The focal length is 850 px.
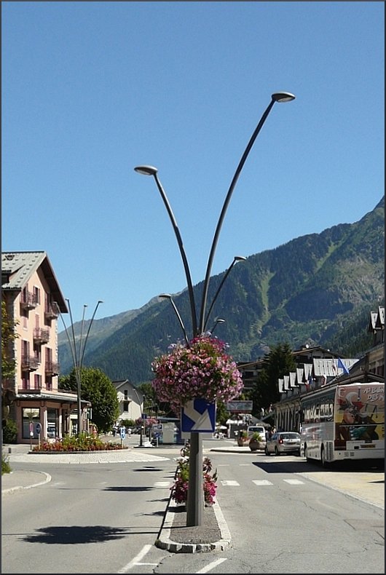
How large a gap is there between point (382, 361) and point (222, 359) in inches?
1730

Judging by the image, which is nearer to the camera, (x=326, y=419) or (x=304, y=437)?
(x=326, y=419)

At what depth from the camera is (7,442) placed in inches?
2413

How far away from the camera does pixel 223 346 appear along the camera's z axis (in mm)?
14477

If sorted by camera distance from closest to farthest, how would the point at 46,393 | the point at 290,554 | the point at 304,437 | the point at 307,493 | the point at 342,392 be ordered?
the point at 290,554
the point at 307,493
the point at 342,392
the point at 304,437
the point at 46,393

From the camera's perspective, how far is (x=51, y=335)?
7288cm

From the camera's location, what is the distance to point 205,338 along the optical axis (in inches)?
574

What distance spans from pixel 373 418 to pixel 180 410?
62.6ft

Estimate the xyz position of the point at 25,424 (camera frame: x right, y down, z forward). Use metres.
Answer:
(-12.63, 10.33, 63.62)

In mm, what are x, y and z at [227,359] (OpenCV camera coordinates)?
(583, 1220, 14242)

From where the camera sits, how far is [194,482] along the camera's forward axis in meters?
14.4

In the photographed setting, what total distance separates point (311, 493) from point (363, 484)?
12.4ft

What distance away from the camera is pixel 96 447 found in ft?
167

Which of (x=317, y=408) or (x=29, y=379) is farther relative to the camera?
(x=29, y=379)

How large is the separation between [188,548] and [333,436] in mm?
20726

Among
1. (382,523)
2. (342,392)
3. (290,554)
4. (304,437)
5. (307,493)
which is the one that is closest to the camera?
(290,554)

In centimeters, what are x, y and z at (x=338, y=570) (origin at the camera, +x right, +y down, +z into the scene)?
(181, 354, 1055)

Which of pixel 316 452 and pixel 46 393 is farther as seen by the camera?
pixel 46 393

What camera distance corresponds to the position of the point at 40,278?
234ft

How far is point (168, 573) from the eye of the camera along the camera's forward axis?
34.6 feet

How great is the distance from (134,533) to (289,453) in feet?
125

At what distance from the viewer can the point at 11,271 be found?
6431 centimetres

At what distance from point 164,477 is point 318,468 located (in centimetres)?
714
